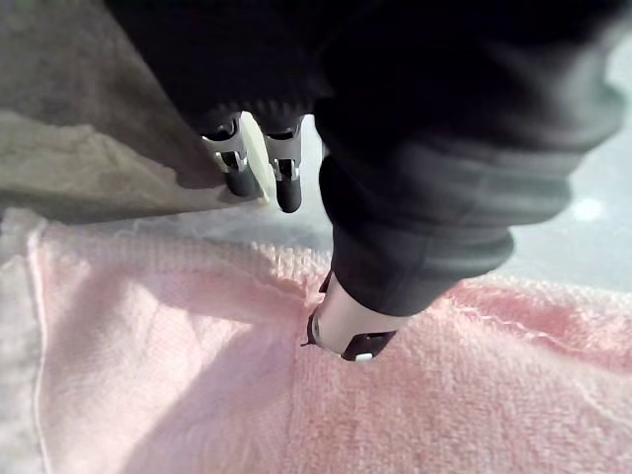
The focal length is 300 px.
Operator: Compute the depth of the spot at pixel x=203, y=34 in camera coordinates.
Robot: 6.0 centimeters.
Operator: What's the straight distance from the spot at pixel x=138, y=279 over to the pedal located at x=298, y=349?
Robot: Not found.
Operator: From the spot at pixel x=250, y=78, how far is the spot at pixel x=299, y=427?
Robot: 12.5 centimeters.
